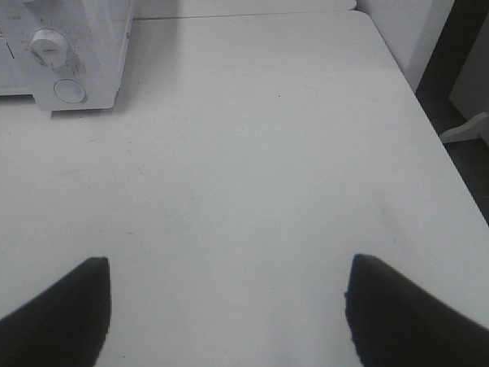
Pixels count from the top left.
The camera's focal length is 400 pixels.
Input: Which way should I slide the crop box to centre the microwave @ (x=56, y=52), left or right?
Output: Left
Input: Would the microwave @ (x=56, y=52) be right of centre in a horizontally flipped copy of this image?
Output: Yes
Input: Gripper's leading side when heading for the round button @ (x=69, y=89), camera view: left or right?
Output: Left
